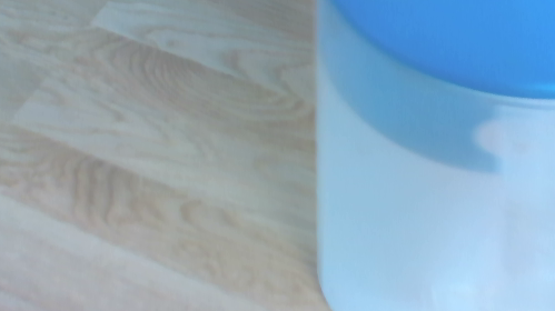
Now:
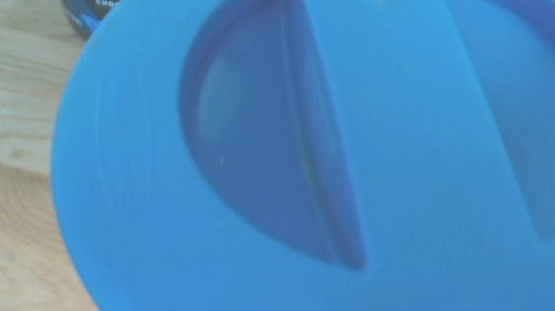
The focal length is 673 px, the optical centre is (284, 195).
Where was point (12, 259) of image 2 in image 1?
[166, 120]
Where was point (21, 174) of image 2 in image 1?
[174, 59]
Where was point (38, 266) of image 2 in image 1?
[186, 127]
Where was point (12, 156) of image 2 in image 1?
[167, 44]
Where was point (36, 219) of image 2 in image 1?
[185, 93]
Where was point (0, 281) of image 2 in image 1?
[156, 135]
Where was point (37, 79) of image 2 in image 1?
out of view
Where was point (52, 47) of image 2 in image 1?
out of view
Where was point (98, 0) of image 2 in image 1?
out of view
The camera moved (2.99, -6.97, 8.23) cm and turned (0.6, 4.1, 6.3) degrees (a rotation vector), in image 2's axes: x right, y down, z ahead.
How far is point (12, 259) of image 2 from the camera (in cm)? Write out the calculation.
Match in image 1: (166, 120)
Lens distortion: small
Without the rotation = (166, 120) rotated by (-0.6, -4.1, -6.3) degrees = (109, 142)
Disparity in y = 142 − 259 = -117 px
Pixels from centre = 142 − 195 = -53 px
Depth = (focal length × move down − pixels from centre × move ahead) ÷ disparity = (673 × (-6.97) − (-53) × 8.23) ÷ (-117) = (-4690.81 − (-436.19)) ÷ (-117) = -4254.62 ÷ (-117) = 36.4 cm
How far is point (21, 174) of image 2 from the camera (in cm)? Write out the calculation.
Match in image 1: (174, 59)
Lens distortion: small
Without the rotation = (174, 59) rotated by (-0.6, -4.1, -6.3) degrees = (110, 80)
Disparity in y = 80 − 174 = -94 px
Pixels from centre = 80 − 195 = -115 px
Depth = (focal length × move down − pixels from centre × move ahead) ÷ disparity = (673 × (-6.97) − (-115) × 8.23) ÷ (-94) = (-4690.81 − (-946.45)) ÷ (-94) = -3744.36 ÷ (-94) = 39.8 cm
